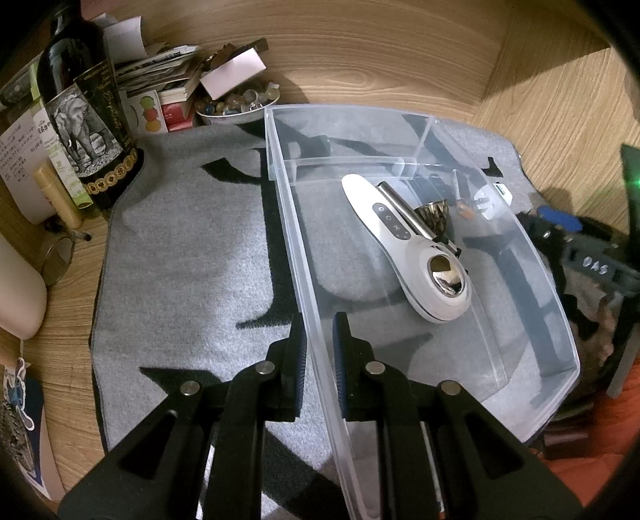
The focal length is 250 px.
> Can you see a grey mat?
yes
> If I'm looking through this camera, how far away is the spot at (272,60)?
Close to 25.2 centimeters.
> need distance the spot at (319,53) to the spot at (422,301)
approx 34.3 centimeters
